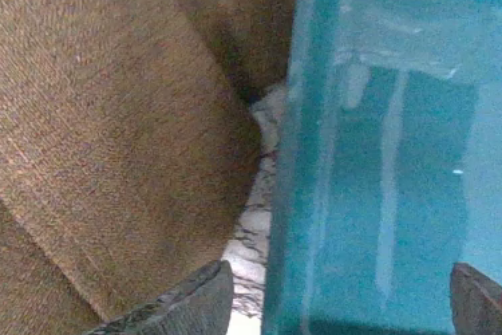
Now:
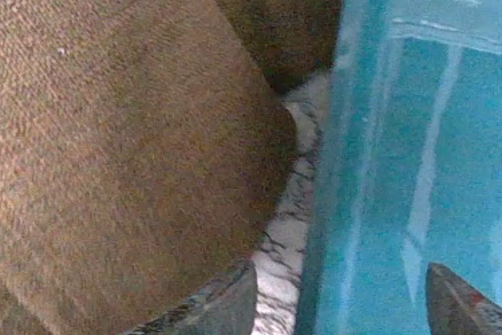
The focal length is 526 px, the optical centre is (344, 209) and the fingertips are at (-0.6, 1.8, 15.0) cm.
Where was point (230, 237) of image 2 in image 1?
[209, 220]
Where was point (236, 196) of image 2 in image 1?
[213, 185]
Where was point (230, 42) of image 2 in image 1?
[204, 57]
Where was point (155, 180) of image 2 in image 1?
[149, 164]
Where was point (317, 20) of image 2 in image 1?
[274, 42]
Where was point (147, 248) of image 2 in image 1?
[143, 219]
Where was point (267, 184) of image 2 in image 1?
[239, 177]
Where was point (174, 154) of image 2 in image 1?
[163, 145]
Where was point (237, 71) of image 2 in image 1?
[210, 81]
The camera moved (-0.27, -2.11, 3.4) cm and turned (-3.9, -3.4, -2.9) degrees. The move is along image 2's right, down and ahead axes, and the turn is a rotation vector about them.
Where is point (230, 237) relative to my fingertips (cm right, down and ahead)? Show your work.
Same point in image 1: (209, 220)
Lens distortion: small
With the camera's turn undone = (209, 220) rotated by (3.9, 3.4, 2.9) degrees = (242, 178)
Shift in y = 178 - 237 = -59 px
Pixels from centre = 178 - 209 = -31 px
Depth = (focal length * move down - pixels from centre * move ahead) / shift = (526 * (-2.11) - (-31) * 3.4) / (-59) = (-1109.86 - (-105.4)) / (-59) = -1004.46 / (-59) = 17.0 cm
Right of the camera = (x - centre x) * depth / focal length = (230 - 344) * 17.0 / 526 = -3.7 cm
Down from the camera = (y - centre y) * depth / focal length = (237 - 209) * 17.0 / 526 = 0.9 cm
Offset = (right, down, depth) - fingertips = (-3.7, 0.9, 17.0) - (-0.6, 1.8, 15.0) = (-3.1, -0.9, 2.0) cm
Would closing now pinch that exact spot? no
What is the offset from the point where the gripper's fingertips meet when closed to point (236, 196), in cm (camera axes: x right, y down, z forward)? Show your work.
Same point in image 1: (213, 185)
Lens distortion: small
With the camera's turn undone = (213, 185) rotated by (3.9, 3.4, 2.9) degrees = (247, 144)
Shift in y = 144 - 196 = -52 px
Pixels from centre = 144 - 209 = -65 px
Depth = (focal length * move down - pixels from centre * move ahead) / shift = (526 * (-2.11) - (-65) * 3.4) / (-52) = (-1109.86 - (-221)) / (-52) = -888.86 / (-52) = 17.1 cm
Right of the camera = (x - centre x) * depth / focal length = (236 - 344) * 17.1 / 526 = -3.5 cm
Down from the camera = (y - centre y) * depth / focal length = (196 - 209) * 17.1 / 526 = -0.4 cm
Offset = (right, down, depth) - fingertips = (-3.5, -0.4, 17.1) - (-0.6, 1.8, 15.0) = (-2.9, -2.2, 2.1) cm
Would closing now pinch that exact spot? no
